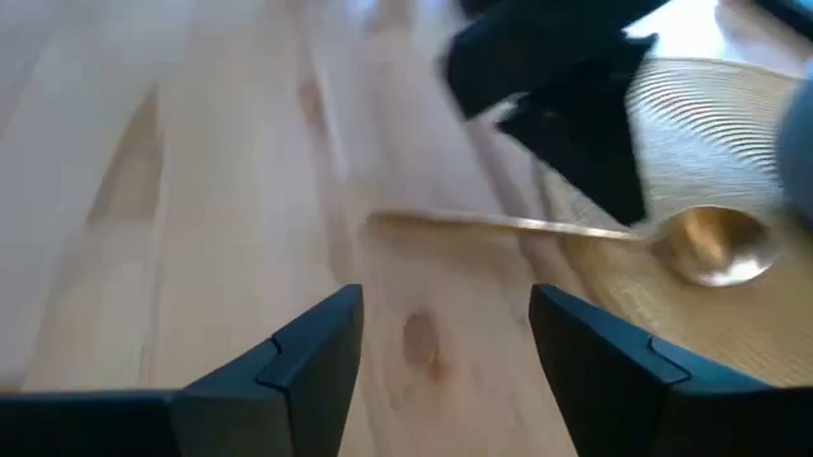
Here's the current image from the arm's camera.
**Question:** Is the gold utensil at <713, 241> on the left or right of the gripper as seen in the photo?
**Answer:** Right

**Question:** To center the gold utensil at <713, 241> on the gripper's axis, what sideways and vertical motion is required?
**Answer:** Right: 6.3 inches and down: 1.3 inches

